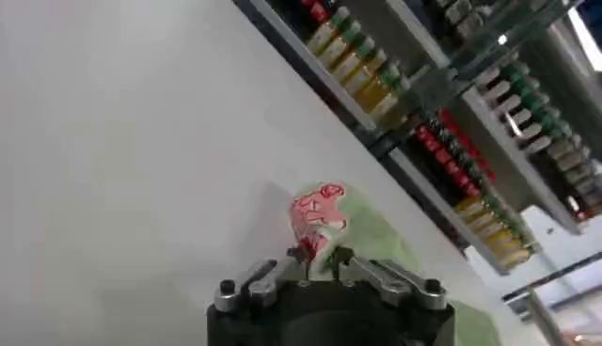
(1) farther from camera: the spot at pixel (403, 45) or the spot at pixel (223, 35)? Reply in plain English.
Solution: Between the spot at pixel (403, 45) and the spot at pixel (223, 35), the one lying at greater depth is the spot at pixel (403, 45).
(2) farther from camera: the spot at pixel (559, 314) or the spot at pixel (375, 78)? Reply in plain English.
Solution: Between the spot at pixel (559, 314) and the spot at pixel (375, 78), the one lying at greater depth is the spot at pixel (559, 314).
(3) farther from camera: the spot at pixel (578, 212) or the spot at pixel (457, 263)? Reply in plain English.
Solution: Between the spot at pixel (578, 212) and the spot at pixel (457, 263), the one lying at greater depth is the spot at pixel (578, 212).
(4) camera to the spot at pixel (547, 122) distance pls
Reply in plain English.
Solution: In camera coordinates, the spot at pixel (547, 122) has a depth of 1.24 m.
(5) how far the spot at pixel (375, 78) from the spot at pixel (578, 212)
Reply in plain English.
Solution: The spot at pixel (375, 78) and the spot at pixel (578, 212) sit about 1.10 m from each other.
